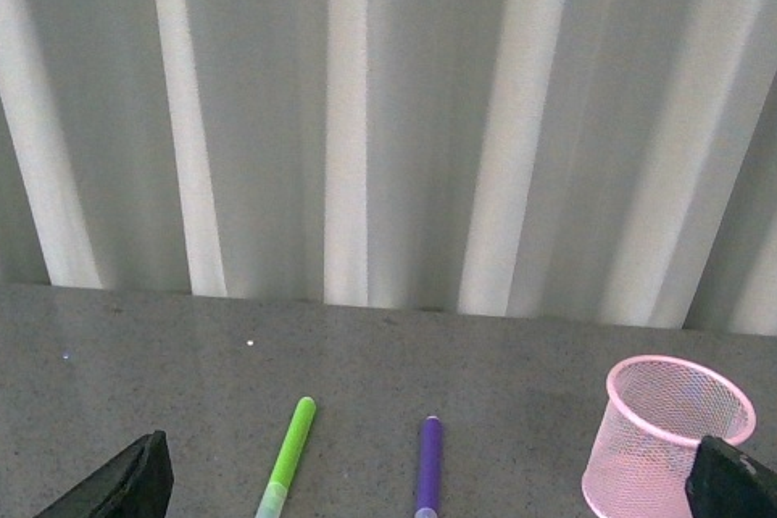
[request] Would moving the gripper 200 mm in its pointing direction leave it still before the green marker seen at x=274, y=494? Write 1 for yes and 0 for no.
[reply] 1
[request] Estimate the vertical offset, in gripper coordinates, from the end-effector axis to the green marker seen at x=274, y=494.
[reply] down by 253 mm
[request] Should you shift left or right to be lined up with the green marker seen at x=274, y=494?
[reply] left
